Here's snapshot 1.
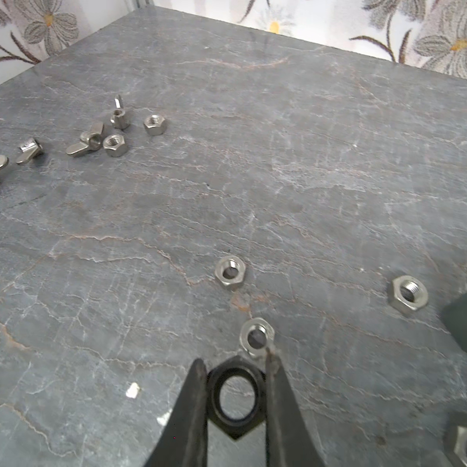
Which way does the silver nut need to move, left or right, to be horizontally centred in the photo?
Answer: Left.
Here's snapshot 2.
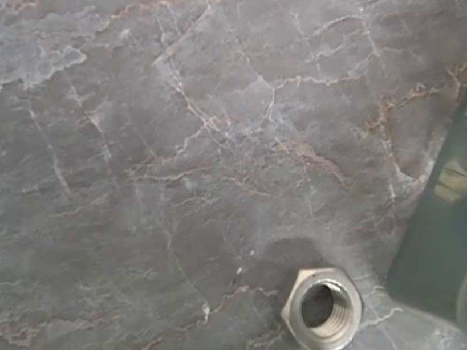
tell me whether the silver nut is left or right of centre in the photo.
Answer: Right.
